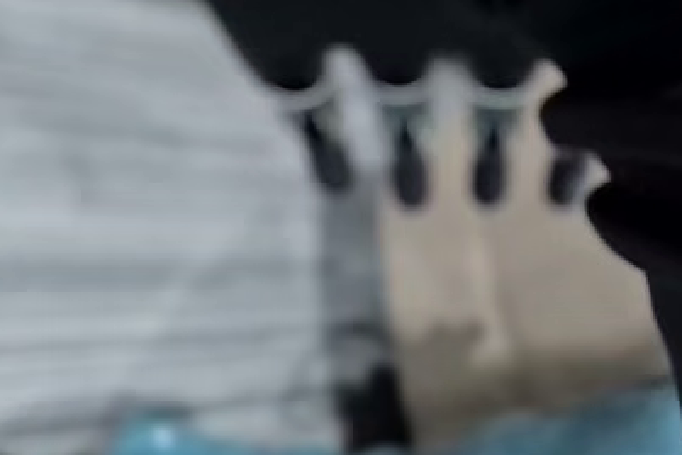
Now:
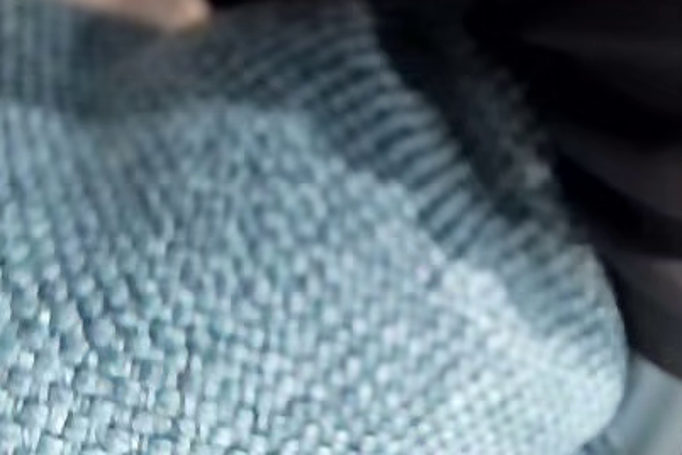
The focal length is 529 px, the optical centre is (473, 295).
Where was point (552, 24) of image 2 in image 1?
moved
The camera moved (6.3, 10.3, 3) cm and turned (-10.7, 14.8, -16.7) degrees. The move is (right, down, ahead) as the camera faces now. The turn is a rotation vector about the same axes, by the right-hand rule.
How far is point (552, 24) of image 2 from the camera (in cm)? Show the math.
Same point in image 1: it moved, so can't triangulate
Estimated depth: about 6.2 cm
